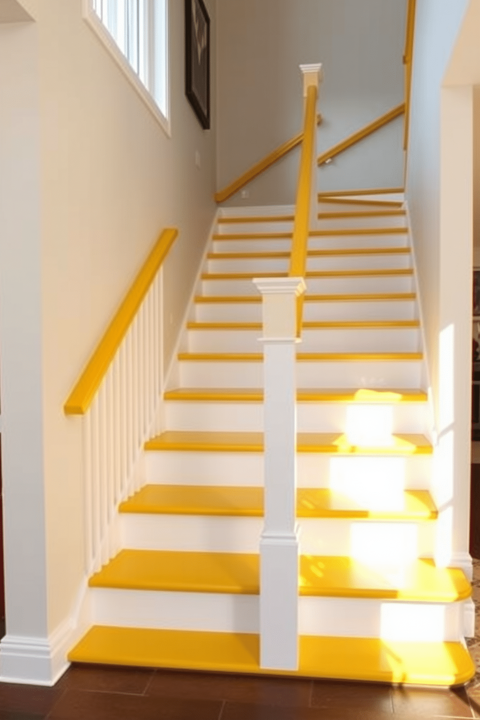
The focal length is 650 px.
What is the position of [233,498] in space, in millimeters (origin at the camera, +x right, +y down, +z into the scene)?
(-26, 595, 2805)

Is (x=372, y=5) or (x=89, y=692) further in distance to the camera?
(x=372, y=5)

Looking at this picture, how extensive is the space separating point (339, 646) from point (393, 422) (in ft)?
4.04

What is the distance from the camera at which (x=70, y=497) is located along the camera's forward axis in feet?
7.75

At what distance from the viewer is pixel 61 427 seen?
2.27 metres

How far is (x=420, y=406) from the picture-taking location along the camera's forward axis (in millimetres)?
3215

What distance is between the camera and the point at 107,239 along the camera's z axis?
273 centimetres

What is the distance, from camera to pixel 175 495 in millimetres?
2875

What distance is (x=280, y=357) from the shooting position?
7.25 feet

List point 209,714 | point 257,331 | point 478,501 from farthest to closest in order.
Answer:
point 478,501 → point 257,331 → point 209,714

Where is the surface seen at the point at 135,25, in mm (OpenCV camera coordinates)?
(-539, -1723, 3367)

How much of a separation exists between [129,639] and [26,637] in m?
0.38

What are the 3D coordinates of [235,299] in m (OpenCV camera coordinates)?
(-0.03, -0.39, 4.22)

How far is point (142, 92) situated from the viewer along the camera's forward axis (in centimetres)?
320

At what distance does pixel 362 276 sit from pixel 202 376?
127 centimetres

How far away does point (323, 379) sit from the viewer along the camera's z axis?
3.64 metres

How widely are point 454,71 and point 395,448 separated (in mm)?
1554

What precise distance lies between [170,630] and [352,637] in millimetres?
678

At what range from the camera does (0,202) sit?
2.12 metres

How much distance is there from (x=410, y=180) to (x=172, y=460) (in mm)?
2664

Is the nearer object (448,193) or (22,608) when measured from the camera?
(22,608)

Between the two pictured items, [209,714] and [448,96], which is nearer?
[209,714]

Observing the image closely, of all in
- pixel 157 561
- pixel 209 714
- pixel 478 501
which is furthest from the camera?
pixel 478 501
